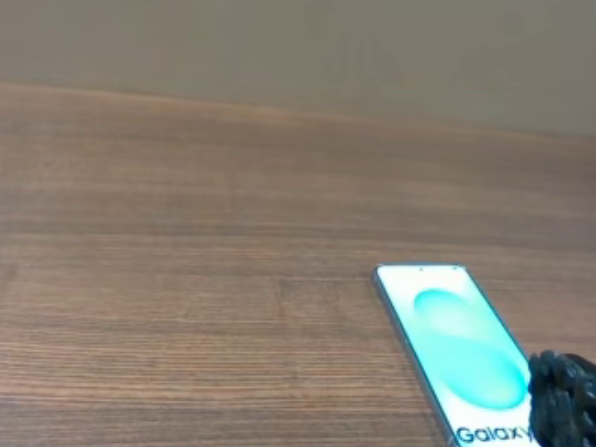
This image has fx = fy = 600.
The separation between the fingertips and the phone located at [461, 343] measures 292 mm.
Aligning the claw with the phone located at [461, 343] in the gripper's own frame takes 115 mm to the right and 177 mm down.
